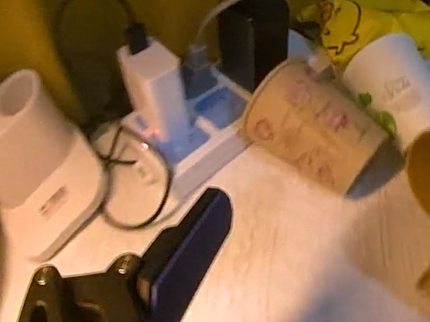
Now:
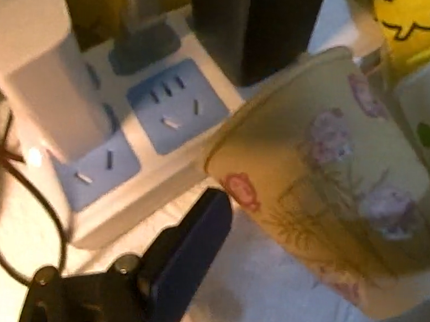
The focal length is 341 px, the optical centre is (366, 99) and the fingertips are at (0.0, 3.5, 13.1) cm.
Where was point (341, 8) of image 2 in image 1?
[304, 46]
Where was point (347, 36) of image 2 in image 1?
[309, 60]
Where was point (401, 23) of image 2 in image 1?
[337, 44]
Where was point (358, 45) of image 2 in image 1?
[317, 63]
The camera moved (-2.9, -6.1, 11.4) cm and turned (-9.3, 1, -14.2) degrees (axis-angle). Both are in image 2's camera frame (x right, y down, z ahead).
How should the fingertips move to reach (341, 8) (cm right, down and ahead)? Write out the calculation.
In image 1: (304, 46)
Lens distortion: small
Corrected for the turn = (304, 46) rotated by (9.3, -1, 14.2) degrees = (318, -28)
Disparity in y = -28 − 8 = -36 px
Pixels from centre = -28 − 99 = -127 px
Depth = (focal length × move down − pixels from centre × move ahead) ÷ disparity = (341 × (-6.1) − (-127) × 11.4) ÷ (-36) = (-2080.1 − (-1447.8)) ÷ (-36) = -632.3 ÷ (-36) = 17.6 cm
Right of the camera = (x − centre x) × depth ÷ focal length = (341 − 366) × 17.6 ÷ 341 = -1.3 cm
Down from the camera = (y − centre y) × depth ÷ focal length = (8 − 99) × 17.6 ÷ 341 = -4.7 cm
Offset = (right, down, depth) − fingertips = (-1.3, -4.7, 17.6) − (0.0, 3.5, 13.1) = (-1.3, -8.2, 4.5) cm
Would closing now pinch that exact spot? no
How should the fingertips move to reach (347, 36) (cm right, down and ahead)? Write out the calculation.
In image 1: (309, 60)
Lens distortion: small
Corrected for the turn = (309, 60) rotated by (9.3, -1, 14.2) degrees = (320, -12)
Disparity in y = -12 − 36 = -48 px
Pixels from centre = -12 − 99 = -111 px
Depth = (focal length × move down − pixels from centre × move ahead) ÷ disparity = (341 × (-6.1) − (-111) × 11.4) ÷ (-48) = (-2080.1 − (-1265.4)) ÷ (-48) = -814.7 ÷ (-48) = 17.0 cm
Right of the camera = (x − centre x) × depth ÷ focal length = (347 − 366) × 17.0 ÷ 341 = -0.9 cm
Down from the camera = (y − centre y) × depth ÷ focal length = (36 − 99) × 17.0 ÷ 341 = -3.1 cm
Offset = (right, down, depth) − fingertips = (-0.9, -3.1, 17.0) − (0.0, 3.5, 13.1) = (-0.9, -6.6, 3.9) cm
Would closing now pinch that exact spot? no
